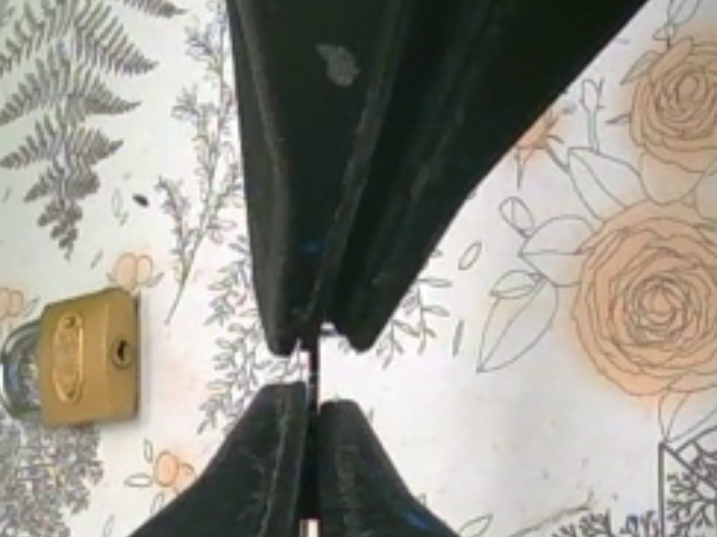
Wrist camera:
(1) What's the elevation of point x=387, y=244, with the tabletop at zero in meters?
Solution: 0.116 m
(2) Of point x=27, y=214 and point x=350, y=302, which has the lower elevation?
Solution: point x=27, y=214
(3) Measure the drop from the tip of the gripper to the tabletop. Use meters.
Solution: 0.107 m
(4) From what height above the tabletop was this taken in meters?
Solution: 0.223 m
